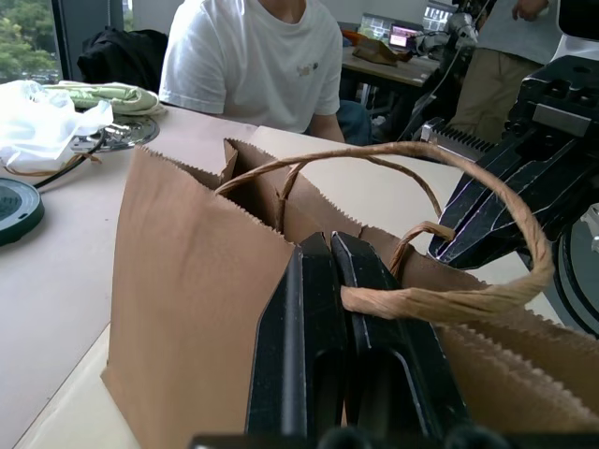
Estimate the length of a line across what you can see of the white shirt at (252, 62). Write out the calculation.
Actual size ≈ 39.5 cm
Edge pixels: (165, 56), (340, 68)
Size in pixels = sqrt((340 - 165)^2 + (68 - 56)^2) = 175 px
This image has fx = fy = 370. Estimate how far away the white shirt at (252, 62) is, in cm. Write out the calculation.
Depth = focal length * actual size / size in pixels = 370 * 39.5 / 175 = 83.5 cm
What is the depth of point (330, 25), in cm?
84.4
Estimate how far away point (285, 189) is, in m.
0.143
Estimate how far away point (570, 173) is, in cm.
13.1
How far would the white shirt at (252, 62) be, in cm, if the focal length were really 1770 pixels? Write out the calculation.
Depth = focal length * actual size / size in pixels = 1770 * 39.5 / 175 = 399.5 cm
